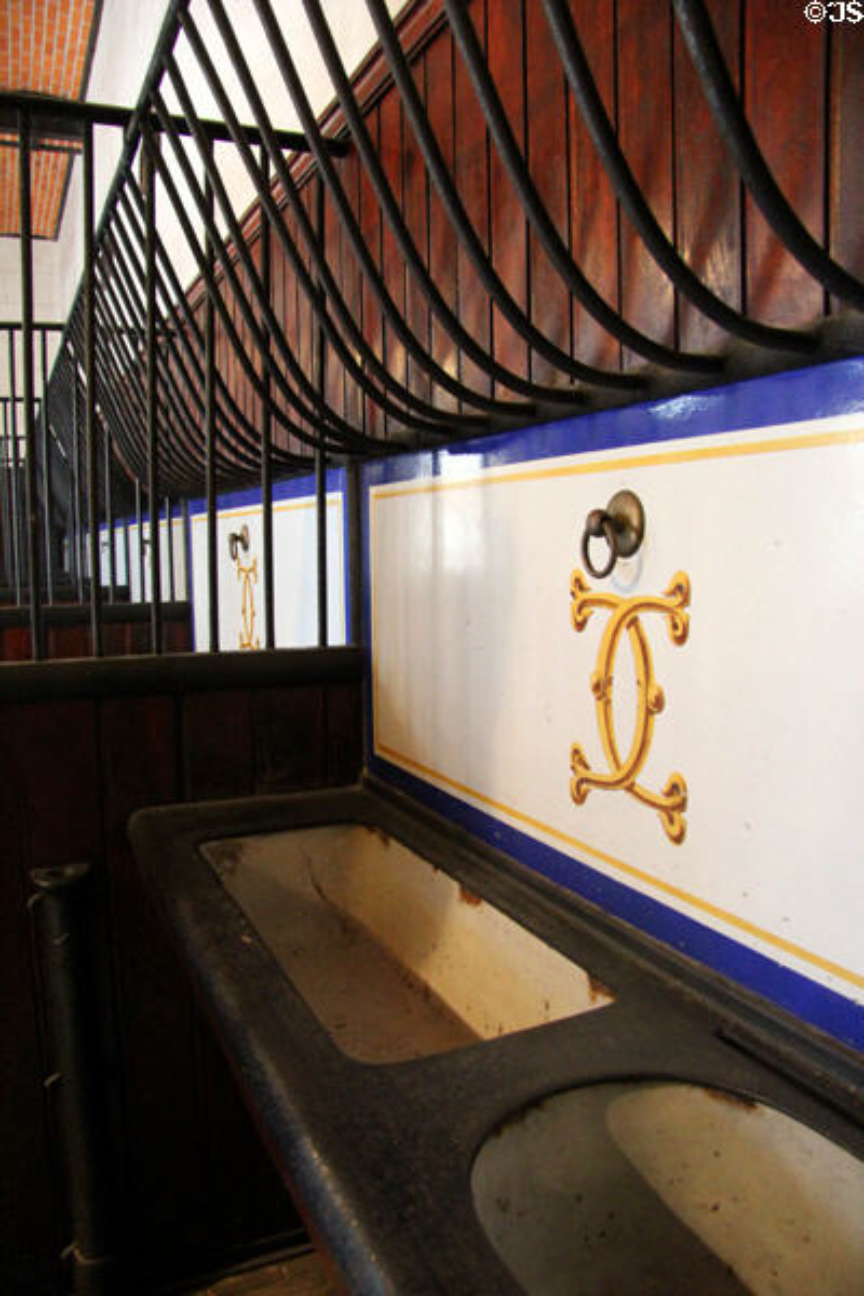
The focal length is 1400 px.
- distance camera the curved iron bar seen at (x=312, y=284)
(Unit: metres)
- 1.85 m
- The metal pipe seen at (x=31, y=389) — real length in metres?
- 0.80 m
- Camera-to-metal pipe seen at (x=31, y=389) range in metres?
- 2.06 m
